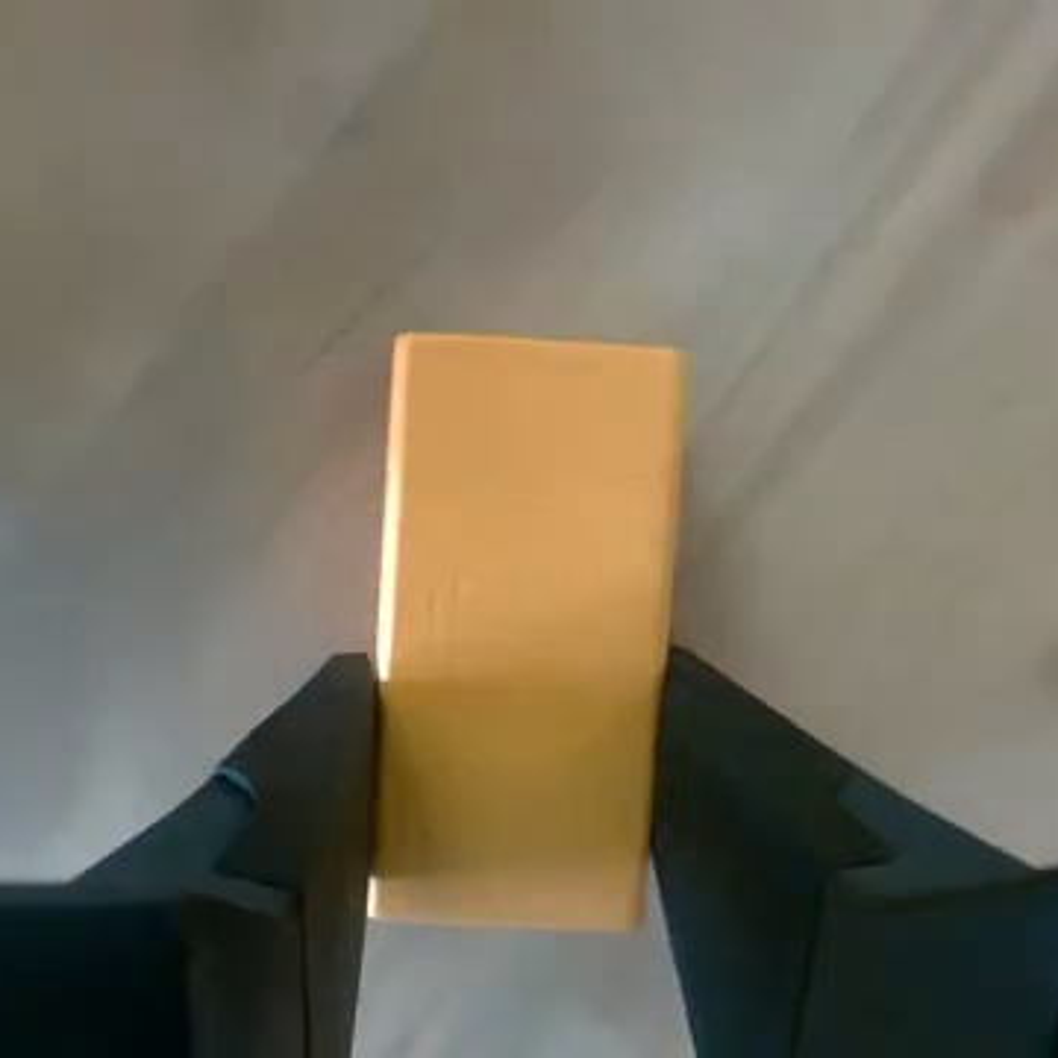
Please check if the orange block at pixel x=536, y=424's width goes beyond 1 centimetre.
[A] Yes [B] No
A
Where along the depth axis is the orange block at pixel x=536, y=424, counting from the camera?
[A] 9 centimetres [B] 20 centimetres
A
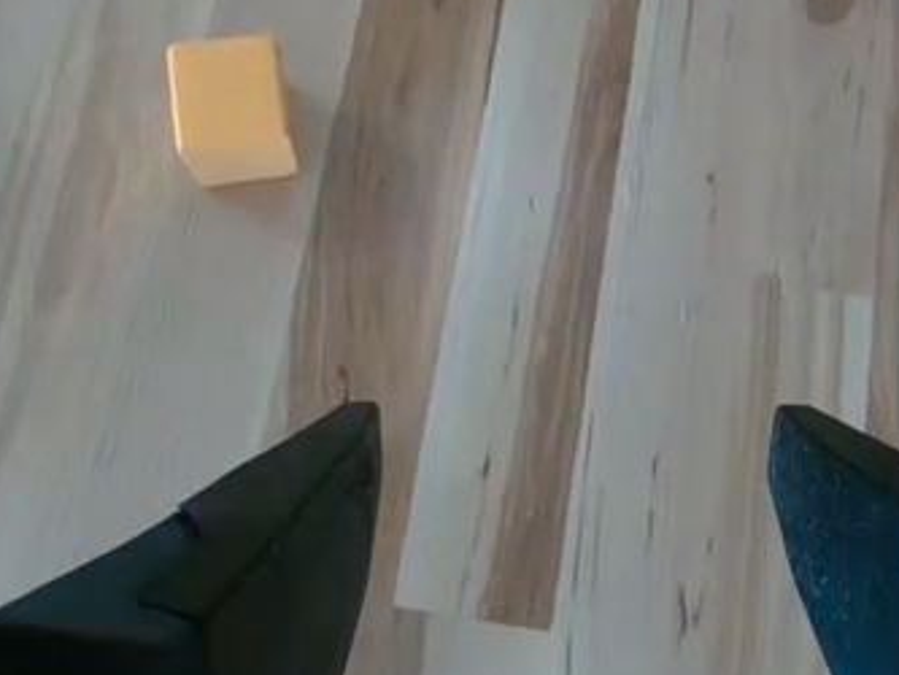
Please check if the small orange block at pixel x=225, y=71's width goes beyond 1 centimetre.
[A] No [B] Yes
B
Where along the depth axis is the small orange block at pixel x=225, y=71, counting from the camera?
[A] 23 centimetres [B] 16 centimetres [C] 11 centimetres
A
